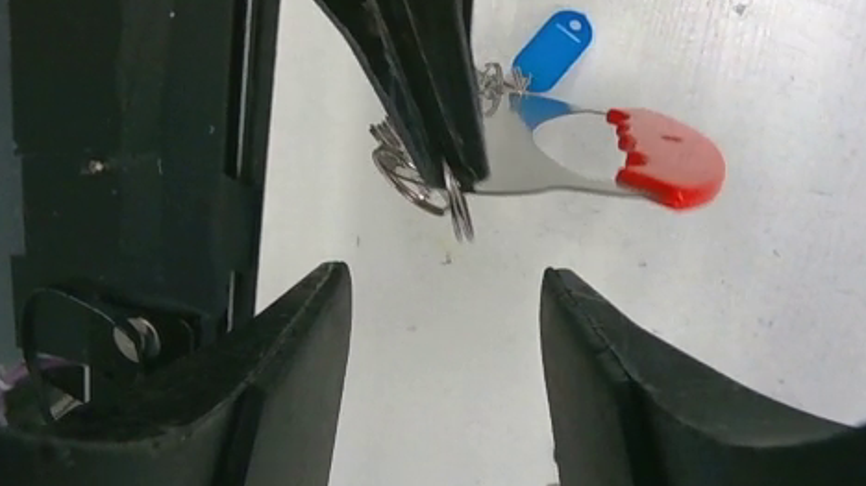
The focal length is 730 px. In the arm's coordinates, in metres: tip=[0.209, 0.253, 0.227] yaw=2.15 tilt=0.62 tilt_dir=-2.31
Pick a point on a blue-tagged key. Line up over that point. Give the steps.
Blue-tagged key: pixel (559, 43)
Where the gripper would land: (531, 112)
Error right in the picture ≈ 0.013 m
Error up in the picture ≈ 0.035 m
Picture right, in the arm's axes = (cos(yaw), sin(yaw)) = (cos(2.15), sin(2.15)) = (-0.547, 0.837)
Picture up, in the arm's axes = (-sin(yaw), cos(yaw)) = (-0.837, -0.547)
Move = error right × picture right + error up × picture up = 0.013 × (-0.547, 0.837) + 0.035 × (-0.837, -0.547) = (-0.036, -0.008) m
Target = tip + move = (0.209, 0.253) + (-0.036, -0.008) = (0.173, 0.245) m
Length of the move = √((-0.036)² + (-0.008)²) = 0.037 m
Lined up already (within 0.02 m)? 0.037 ≥ 0.02, so no
